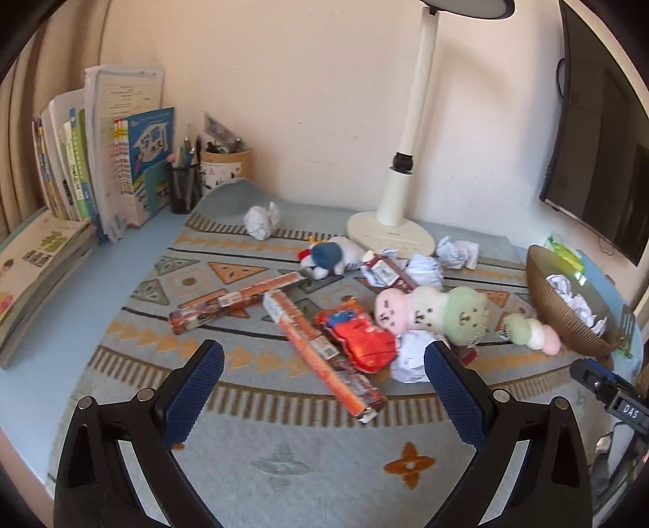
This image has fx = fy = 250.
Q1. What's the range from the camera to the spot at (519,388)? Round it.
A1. Estimated at 0.20 metres.

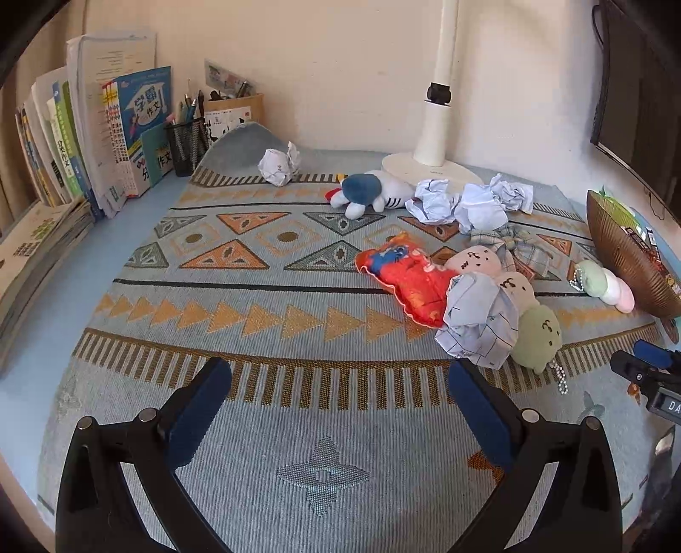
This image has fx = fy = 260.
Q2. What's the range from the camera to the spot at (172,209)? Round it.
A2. Estimated at 0.28 metres.

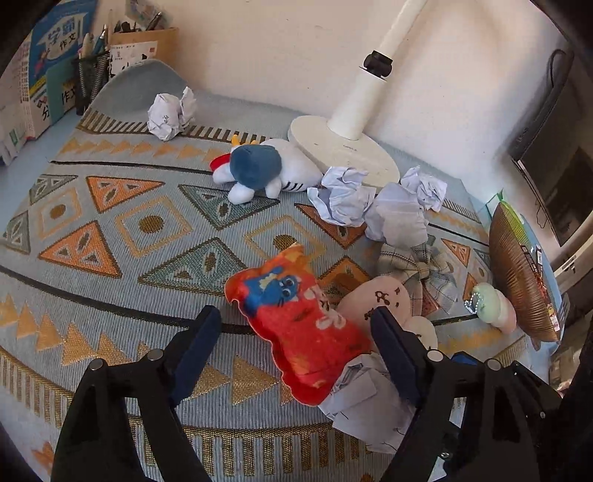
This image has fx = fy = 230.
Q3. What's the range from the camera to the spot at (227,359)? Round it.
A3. Estimated at 0.11 metres.

